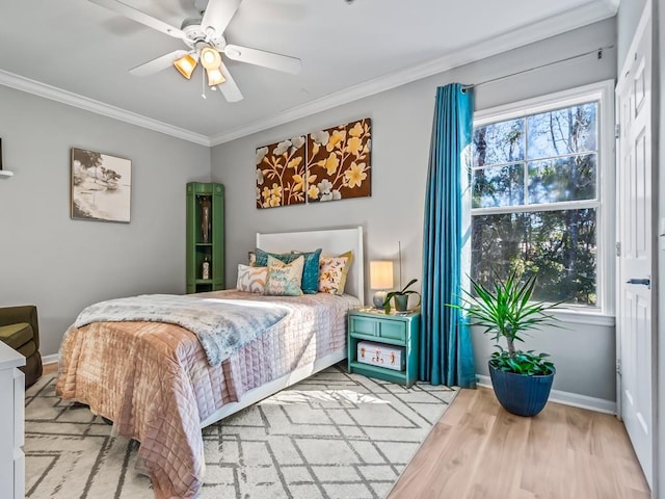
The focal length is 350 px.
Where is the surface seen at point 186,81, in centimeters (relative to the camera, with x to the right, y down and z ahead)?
(-136, -157, 325)

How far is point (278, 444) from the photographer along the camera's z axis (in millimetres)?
1917

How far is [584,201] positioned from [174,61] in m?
2.97

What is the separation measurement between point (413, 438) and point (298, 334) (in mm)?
996

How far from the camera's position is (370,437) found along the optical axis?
6.55 ft

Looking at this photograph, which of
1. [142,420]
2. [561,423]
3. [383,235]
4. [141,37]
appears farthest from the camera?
[383,235]

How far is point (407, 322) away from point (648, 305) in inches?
58.0

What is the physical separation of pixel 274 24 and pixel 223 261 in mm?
3028

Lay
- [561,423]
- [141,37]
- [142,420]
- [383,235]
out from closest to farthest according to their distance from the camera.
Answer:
[142,420], [561,423], [141,37], [383,235]

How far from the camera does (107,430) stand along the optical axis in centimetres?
205

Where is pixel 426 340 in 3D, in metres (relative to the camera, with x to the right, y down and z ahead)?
(0.77, 0.74, 2.85)

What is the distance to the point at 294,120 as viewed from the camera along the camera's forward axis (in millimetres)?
3990

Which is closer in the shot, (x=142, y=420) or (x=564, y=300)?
(x=142, y=420)

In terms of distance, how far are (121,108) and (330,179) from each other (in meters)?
2.43

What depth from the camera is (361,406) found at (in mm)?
2383

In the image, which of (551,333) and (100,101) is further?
(100,101)

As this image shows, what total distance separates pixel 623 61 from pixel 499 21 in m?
0.84

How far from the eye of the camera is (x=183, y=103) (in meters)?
3.70

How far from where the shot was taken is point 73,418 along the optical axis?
7.18 ft

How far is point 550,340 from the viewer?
8.20 feet

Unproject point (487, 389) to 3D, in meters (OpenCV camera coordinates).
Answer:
(1.20, 1.08, 2.69)

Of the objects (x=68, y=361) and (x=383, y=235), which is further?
(x=383, y=235)

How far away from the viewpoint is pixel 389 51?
111 inches
